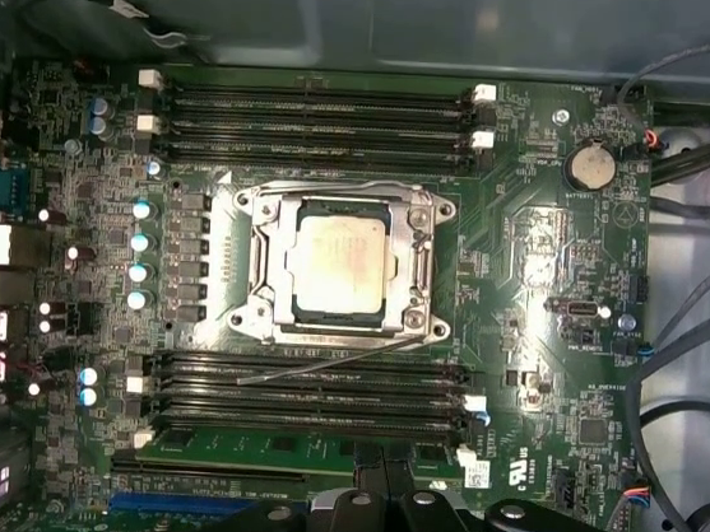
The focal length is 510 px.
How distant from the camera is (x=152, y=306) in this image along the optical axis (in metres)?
0.234

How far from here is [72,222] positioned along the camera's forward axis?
23.5 centimetres

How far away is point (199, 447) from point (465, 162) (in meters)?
0.170

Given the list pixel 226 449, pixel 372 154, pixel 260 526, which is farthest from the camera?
pixel 372 154

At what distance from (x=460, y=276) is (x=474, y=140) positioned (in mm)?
62

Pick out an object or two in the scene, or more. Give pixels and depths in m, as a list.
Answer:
- socket (420, 222): 0.230 m

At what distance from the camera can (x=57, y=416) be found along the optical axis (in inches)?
9.17

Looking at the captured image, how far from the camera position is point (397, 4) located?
18.3cm

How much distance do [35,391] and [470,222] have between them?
211 mm

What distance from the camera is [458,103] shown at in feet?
0.759

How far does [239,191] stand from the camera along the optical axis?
0.770 feet

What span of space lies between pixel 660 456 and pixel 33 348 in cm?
30.6

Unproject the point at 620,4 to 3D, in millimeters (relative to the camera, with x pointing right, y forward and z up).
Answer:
(92, 175, 91)

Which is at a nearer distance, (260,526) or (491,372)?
(260,526)

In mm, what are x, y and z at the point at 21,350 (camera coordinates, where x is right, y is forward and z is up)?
(-153, 228, -39)

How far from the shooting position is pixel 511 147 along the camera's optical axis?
0.777 ft

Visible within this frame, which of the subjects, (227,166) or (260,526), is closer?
(260,526)

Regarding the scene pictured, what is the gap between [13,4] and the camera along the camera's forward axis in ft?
0.609
